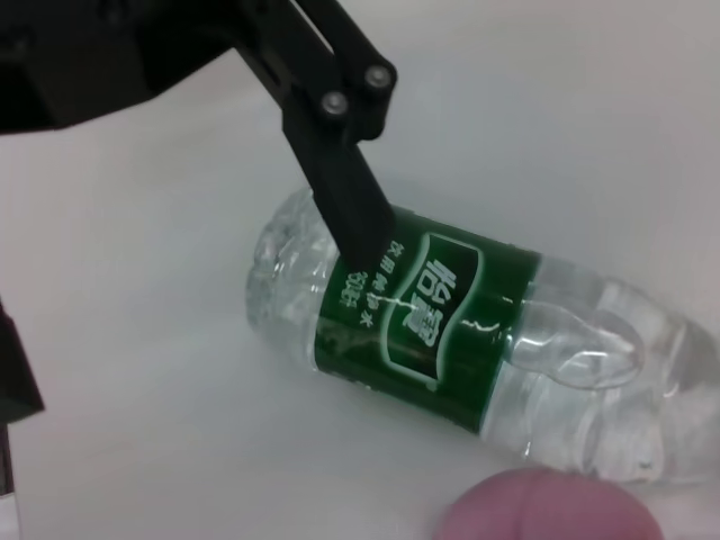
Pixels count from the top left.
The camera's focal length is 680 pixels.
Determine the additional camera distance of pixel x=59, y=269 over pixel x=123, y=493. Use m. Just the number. 0.037
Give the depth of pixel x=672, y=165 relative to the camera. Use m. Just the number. 0.255
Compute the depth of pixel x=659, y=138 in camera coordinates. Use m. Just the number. 0.260
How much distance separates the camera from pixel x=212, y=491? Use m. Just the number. 0.237
